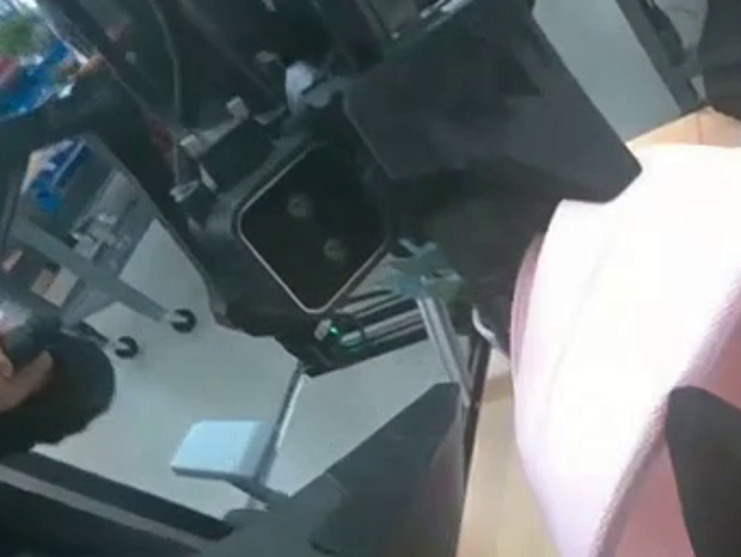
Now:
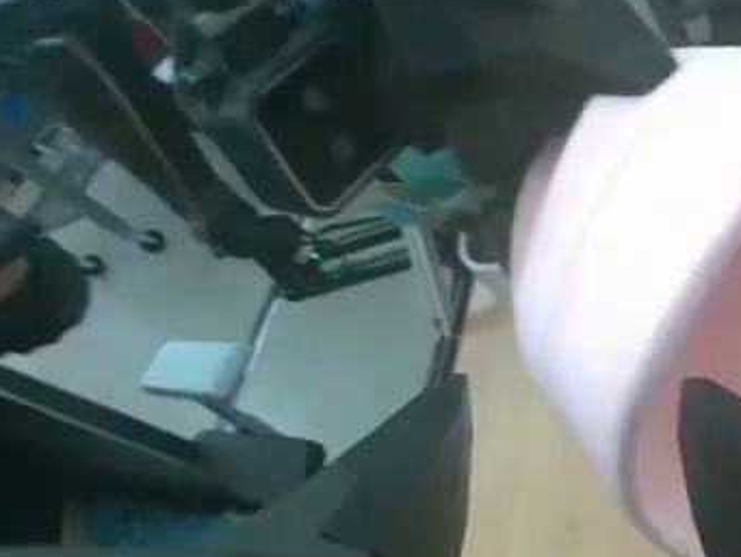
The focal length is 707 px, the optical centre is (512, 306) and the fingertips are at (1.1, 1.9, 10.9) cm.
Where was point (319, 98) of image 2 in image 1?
[304, 205]
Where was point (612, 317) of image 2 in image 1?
[603, 417]
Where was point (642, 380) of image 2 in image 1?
[631, 475]
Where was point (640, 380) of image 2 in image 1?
[629, 475]
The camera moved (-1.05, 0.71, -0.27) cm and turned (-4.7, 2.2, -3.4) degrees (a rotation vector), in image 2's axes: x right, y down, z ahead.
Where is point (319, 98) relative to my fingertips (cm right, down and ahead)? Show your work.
In image 1: (304, 205)
Lens distortion: small
Corrected for the turn = (304, 205) rotated by (4.7, -2.2, 3.4) degrees = (279, 130)
Shift in x = 279 - 319 = -40 px
Pixels from centre = 279 - 512 = -233 px
Depth = (focal length * move right - pixels from centre * move ahead) / shift = (707 * (-1.05) - (-233) * (-0.27)) / (-40) = (-742.35 - 62.91) / (-40) = -805.26 / (-40) = 20.1 cm
Right of the camera = (x - centre x) * depth / focal length = (319 - 512) * 20.1 / 707 = -5.5 cm
Down from the camera = (y - centre y) * depth / focal length = (98 - 306) * 20.1 / 707 = -5.9 cm
Offset = (right, down, depth) - fingertips = (-5.5, -5.9, 20.1) - (1.1, 1.9, 10.9) = (-6.6, -7.8, 9.2) cm
Between the fingers? no
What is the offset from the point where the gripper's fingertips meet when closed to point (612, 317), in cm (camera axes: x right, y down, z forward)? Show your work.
In image 1: (603, 417)
Lens distortion: small
Corrected for the turn = (603, 417) rotated by (4.7, -2.2, 3.4) degrees = (570, 362)
Shift in y = 362 - 317 = 45 px
Pixels from centre = 362 - 306 = 56 px
Depth = (focal length * move down - pixels from centre * move ahead) / shift = (707 * 0.71 - 56 * (-0.27)) / 45 = (501.97 - (-15.12)) / 45 = 517.09 / 45 = 11.5 cm
Right of the camera = (x - centre x) * depth / focal length = (612 - 512) * 11.5 / 707 = 1.6 cm
Down from the camera = (y - centre y) * depth / focal length = (317 - 306) * 11.5 / 707 = 0.2 cm
Offset = (right, down, depth) - fingertips = (1.6, 0.2, 11.5) - (1.1, 1.9, 10.9) = (0.5, -1.7, 0.6) cm
Between the fingers? maybe
